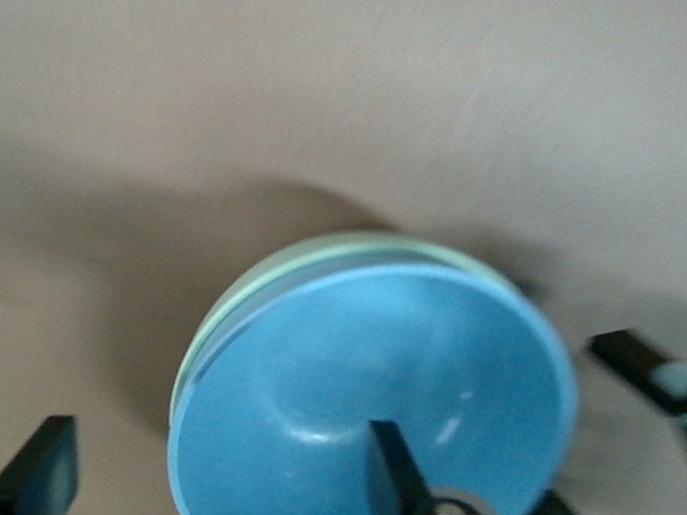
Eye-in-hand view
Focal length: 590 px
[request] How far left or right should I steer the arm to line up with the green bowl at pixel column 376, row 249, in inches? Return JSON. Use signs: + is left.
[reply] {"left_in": -1.9}
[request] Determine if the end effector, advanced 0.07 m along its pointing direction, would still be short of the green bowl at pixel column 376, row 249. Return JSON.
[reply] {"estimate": false}
